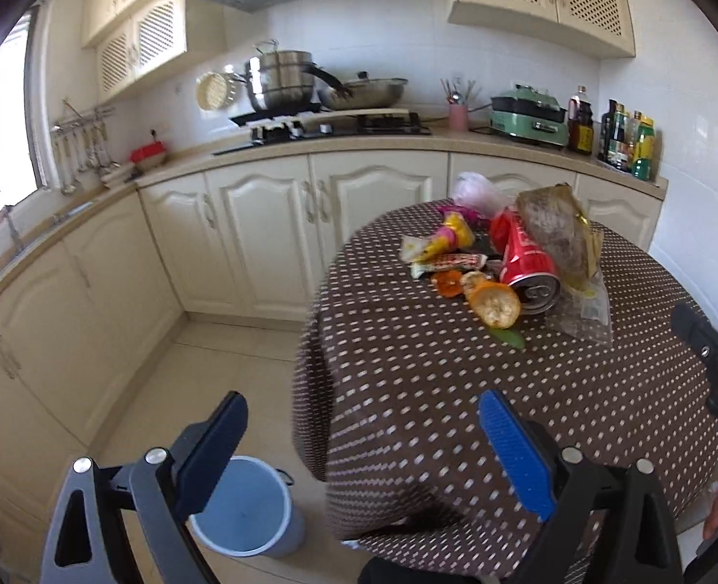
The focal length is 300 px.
- The orange peel near column 493, row 303 nearer to the lens than the blue bucket near column 247, row 509? True or false?
- True
- How far back from the lens is the spot at pixel column 341, row 333 (centimeters)? Round it. Say it as you would aloud.
- Twenty-five centimetres
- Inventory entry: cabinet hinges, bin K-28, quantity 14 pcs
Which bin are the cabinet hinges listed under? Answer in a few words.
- Bin K-28
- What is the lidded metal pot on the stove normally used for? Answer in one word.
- Cooking
- From where the camera sits, does the spot at pixel column 407, row 275 lie nearer than the spot at pixel column 344, row 484? True or false?
- False
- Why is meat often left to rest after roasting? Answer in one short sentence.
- Resting helps the meat keep its juices when it is cut.
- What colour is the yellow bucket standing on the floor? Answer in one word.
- Blue
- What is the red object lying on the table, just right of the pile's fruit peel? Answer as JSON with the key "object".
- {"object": "drink can"}
